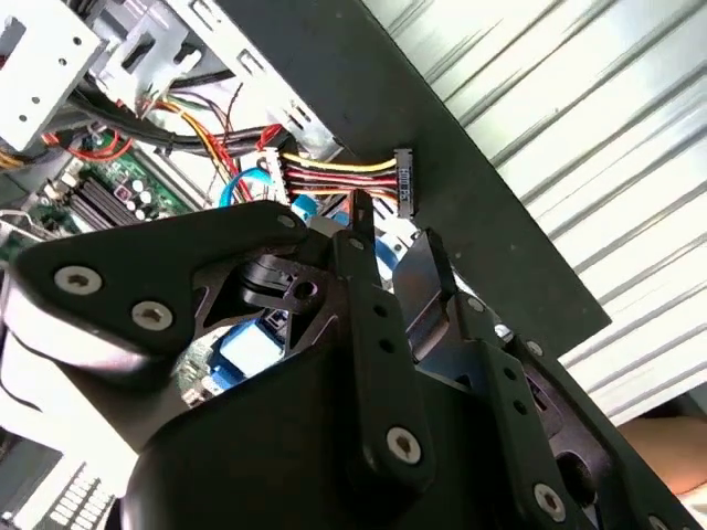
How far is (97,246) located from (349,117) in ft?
0.34

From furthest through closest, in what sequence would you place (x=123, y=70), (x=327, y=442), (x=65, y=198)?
(x=65, y=198), (x=123, y=70), (x=327, y=442)

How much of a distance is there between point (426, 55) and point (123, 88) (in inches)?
7.78

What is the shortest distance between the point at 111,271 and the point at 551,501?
8.1 centimetres

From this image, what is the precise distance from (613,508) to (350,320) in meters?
0.06

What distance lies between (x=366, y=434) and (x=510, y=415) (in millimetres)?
33

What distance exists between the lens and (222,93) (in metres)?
0.31

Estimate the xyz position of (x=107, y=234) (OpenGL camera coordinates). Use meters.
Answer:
(-0.044, 0.005, -0.079)

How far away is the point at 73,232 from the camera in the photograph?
353 millimetres

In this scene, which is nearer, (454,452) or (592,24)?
(454,452)

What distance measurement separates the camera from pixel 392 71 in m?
0.15

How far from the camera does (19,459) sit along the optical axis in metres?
0.36

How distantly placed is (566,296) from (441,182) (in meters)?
0.07

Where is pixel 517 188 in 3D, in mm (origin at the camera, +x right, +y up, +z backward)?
(128, 58, -338)

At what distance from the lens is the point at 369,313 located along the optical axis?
90 millimetres

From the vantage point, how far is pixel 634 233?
1.141 ft

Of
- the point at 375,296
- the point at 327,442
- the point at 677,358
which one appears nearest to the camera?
the point at 327,442

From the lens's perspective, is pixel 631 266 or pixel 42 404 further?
pixel 631 266

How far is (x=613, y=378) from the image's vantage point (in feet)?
1.33

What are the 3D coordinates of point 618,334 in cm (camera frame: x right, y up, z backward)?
(23.7, -6.4, -38.6)

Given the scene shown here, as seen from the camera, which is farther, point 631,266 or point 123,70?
point 631,266

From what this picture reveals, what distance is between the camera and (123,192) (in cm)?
33.0

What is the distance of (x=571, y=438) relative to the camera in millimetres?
99
